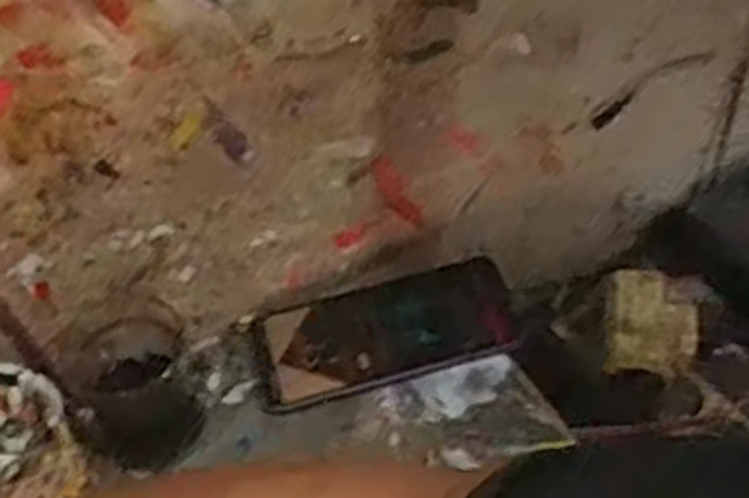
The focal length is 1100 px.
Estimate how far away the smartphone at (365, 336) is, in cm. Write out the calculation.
Opposite edges: (255, 368), (512, 299)
Physical size parallel to the image plane ~ 16.8 cm
Size in pixels = sqrt((512 - 255)**2 + (368 - 299)**2) = 266 px
Distance from the camera = focal length * physical size / size in pixels = 1100 * 16.8 / 266 = 69.5 cm
